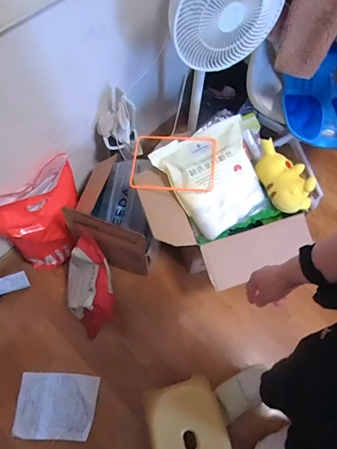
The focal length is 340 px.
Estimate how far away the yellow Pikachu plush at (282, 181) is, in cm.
104.9
